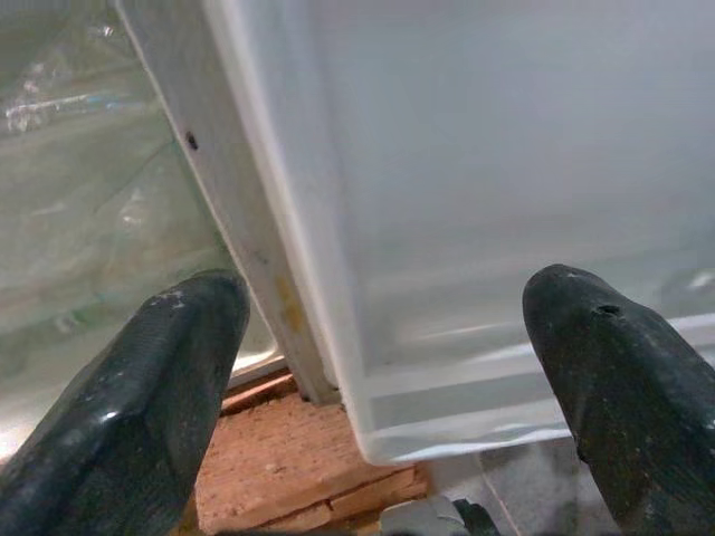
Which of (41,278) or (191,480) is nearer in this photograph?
(191,480)

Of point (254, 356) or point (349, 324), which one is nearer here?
point (349, 324)

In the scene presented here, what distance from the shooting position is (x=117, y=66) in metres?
0.29

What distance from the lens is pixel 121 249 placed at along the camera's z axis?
0.39 meters

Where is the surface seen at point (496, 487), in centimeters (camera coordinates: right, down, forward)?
(16.9, 27.0, 55.5)

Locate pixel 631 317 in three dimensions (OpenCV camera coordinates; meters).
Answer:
(0.043, 0.008, 0.071)

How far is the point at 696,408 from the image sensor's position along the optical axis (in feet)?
0.19

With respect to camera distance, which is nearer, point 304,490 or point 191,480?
point 191,480

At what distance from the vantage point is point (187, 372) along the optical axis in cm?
7.0

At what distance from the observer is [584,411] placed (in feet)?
0.26

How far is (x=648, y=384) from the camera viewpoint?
0.205ft

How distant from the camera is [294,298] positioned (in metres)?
0.28

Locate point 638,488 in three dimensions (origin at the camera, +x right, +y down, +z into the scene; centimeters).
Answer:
(4.0, 3.2, 6.5)

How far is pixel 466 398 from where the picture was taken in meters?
0.24

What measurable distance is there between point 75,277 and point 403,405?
316 mm

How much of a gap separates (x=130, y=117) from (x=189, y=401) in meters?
0.30

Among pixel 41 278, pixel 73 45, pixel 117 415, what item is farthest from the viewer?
pixel 41 278

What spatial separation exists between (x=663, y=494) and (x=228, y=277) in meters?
0.08

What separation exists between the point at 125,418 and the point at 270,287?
22.6 centimetres

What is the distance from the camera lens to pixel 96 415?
0.06 meters

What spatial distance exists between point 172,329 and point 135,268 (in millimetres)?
380

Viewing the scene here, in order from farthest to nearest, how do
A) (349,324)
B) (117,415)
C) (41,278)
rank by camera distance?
1. (41,278)
2. (349,324)
3. (117,415)

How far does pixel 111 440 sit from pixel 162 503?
1.7 centimetres
